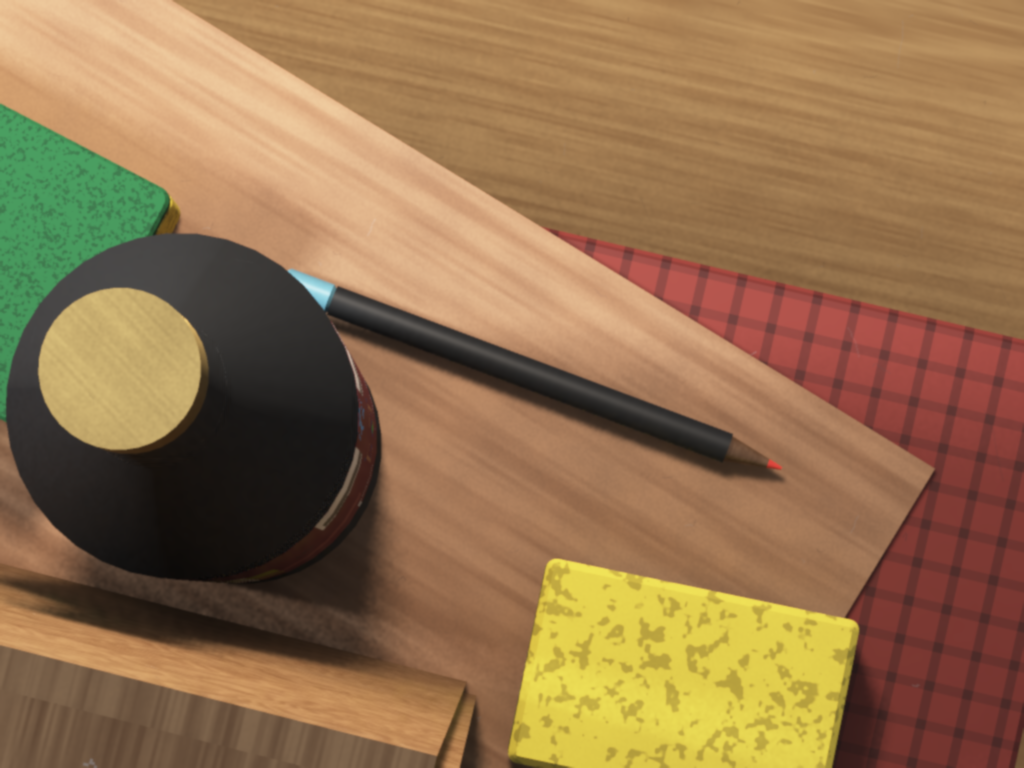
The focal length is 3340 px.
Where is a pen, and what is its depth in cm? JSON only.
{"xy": [531, 374], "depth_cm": 91.1}
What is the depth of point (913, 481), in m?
0.918
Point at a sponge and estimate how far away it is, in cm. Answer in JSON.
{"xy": [676, 677], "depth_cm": 88.9}
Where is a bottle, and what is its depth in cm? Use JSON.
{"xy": [192, 414], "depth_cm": 62.7}
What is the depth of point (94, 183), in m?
0.889
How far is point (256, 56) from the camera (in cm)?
92.5
